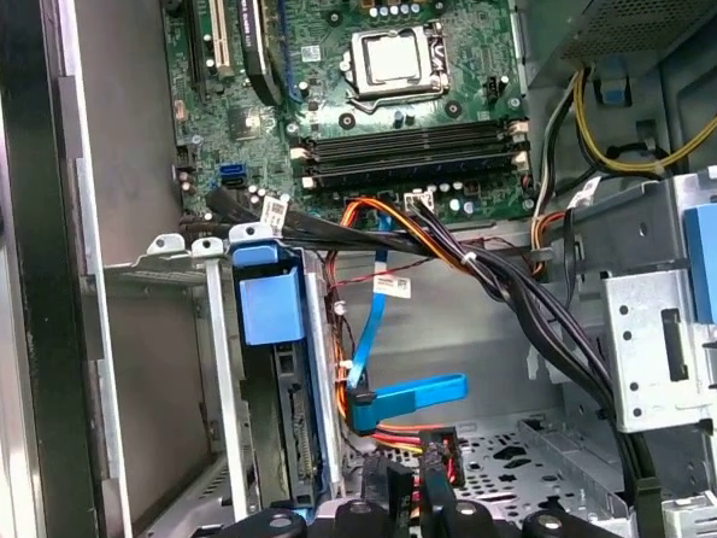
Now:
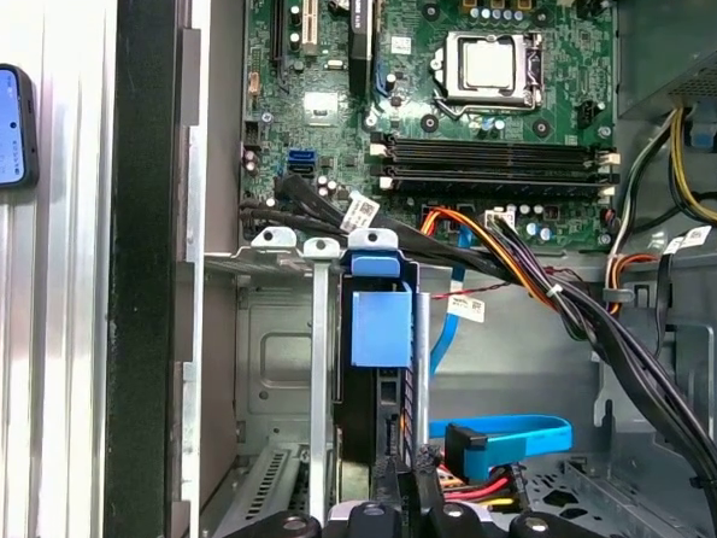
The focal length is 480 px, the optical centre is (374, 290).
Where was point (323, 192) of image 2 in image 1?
[254, 199]
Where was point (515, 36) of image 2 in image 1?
[415, 28]
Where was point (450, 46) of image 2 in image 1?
[355, 47]
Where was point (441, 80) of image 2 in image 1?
[352, 79]
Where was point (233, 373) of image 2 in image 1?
[198, 377]
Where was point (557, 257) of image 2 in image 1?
[487, 228]
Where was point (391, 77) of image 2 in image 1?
[303, 85]
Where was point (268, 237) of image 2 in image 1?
[160, 244]
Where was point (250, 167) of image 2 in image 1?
[185, 186]
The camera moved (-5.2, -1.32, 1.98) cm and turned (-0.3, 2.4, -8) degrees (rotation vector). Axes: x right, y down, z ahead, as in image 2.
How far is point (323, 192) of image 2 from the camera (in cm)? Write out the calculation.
Match in image 1: (254, 199)
Lens distortion: small
With the camera's turn undone = (254, 199) rotated by (0.3, -2.4, 8) degrees = (247, 178)
Parallax in x = 247 − 323 = -76 px
Pixels from centre = 247 − 374 = -127 px
Depth = (focal length × move right − pixels from centre × move ahead) ÷ parallax = (480 × (-5.2) − (-127) × 1.98) ÷ (-76) = (-2496 − (-251.46)) ÷ (-76) = -2244.54 ÷ (-76) = 29.5 cm
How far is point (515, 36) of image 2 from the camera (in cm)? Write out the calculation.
Match in image 1: (415, 28)
Lens distortion: small
With the camera's turn undone = (415, 28) rotated by (0.3, -2.4, 8) degrees = (431, 33)
Parallax in x = 431 − 515 = -84 px
Pixels from centre = 431 − 374 = 57 px
Depth = (focal length × move right − pixels from centre × move ahead) ÷ parallax = (480 × (-5.2) − 57 × 1.98) ÷ (-84) = (-2496 − 112.86) ÷ (-84) = -2608.86 ÷ (-84) = 31.1 cm
